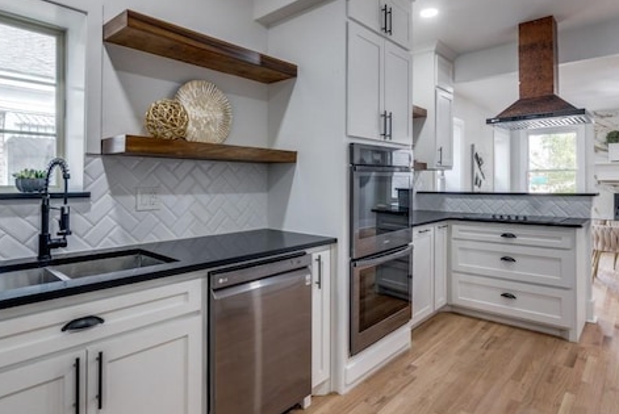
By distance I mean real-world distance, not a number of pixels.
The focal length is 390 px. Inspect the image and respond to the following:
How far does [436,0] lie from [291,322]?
9.22 feet

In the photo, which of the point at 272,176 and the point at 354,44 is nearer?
the point at 354,44

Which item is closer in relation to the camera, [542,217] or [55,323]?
[55,323]

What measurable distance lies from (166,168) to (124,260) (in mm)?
555

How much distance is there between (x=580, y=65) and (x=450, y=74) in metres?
1.45

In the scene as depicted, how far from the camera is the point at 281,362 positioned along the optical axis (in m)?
1.99

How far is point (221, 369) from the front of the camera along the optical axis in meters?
1.74

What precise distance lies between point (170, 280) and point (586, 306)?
3.53 meters

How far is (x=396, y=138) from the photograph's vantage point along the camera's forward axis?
271 cm

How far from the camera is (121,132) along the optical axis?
81.3 inches

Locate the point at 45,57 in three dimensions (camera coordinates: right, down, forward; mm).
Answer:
(-1335, -763, 1962)

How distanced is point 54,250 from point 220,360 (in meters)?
0.92

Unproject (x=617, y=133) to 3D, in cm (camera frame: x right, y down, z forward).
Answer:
(555, -133, 675)

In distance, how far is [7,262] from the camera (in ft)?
5.56

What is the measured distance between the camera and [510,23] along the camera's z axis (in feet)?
11.6

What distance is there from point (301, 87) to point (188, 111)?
0.73m

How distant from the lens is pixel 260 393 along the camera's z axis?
1.91 meters

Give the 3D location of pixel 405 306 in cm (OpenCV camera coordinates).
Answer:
(69, 70, 280)

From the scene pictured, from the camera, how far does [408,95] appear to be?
2814mm

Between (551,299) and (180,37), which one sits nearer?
(180,37)

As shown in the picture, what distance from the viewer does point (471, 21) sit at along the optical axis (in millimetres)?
3518

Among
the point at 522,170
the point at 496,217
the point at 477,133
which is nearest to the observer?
the point at 496,217

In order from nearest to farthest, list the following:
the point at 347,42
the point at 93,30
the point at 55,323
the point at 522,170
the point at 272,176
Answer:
the point at 55,323 < the point at 93,30 < the point at 347,42 < the point at 272,176 < the point at 522,170
